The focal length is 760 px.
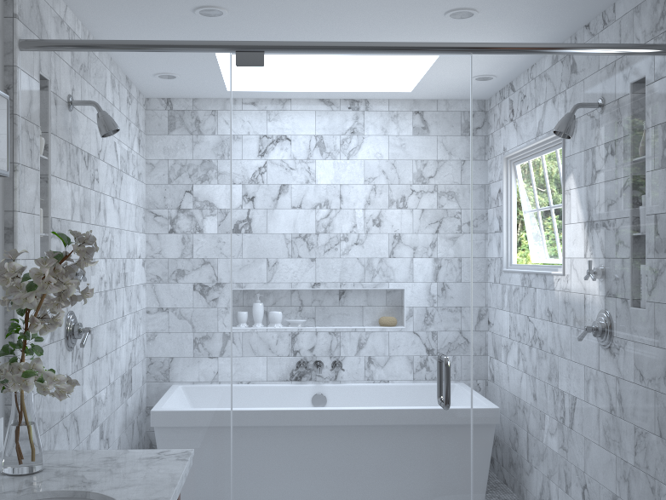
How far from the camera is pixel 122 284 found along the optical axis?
632 cm

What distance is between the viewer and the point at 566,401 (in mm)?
5552

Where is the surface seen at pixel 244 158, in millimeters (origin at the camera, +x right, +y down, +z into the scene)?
(-878, -905, 7421)

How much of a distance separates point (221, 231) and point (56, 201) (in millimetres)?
1703

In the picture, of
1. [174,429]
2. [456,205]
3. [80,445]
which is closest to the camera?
[80,445]

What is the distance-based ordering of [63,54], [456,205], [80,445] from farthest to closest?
[456,205] → [63,54] → [80,445]

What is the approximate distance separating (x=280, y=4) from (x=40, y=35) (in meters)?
0.96

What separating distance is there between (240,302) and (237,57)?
14.5ft

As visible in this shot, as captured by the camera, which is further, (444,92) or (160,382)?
(444,92)

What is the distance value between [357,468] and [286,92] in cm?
387

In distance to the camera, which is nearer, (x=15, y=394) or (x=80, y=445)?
(x=15, y=394)

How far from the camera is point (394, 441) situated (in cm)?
557

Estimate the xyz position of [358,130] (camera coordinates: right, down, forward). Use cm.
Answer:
(25, -119, 758)

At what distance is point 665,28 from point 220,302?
474 cm

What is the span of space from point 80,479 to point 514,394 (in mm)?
4636

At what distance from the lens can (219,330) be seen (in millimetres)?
6636

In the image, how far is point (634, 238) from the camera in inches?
226

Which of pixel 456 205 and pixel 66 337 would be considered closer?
pixel 66 337

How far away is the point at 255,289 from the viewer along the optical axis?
6778mm

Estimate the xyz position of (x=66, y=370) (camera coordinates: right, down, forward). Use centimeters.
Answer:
(-186, 84, 519)

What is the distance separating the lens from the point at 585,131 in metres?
6.49

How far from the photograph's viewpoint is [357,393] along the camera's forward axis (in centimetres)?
635

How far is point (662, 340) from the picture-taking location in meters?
5.23
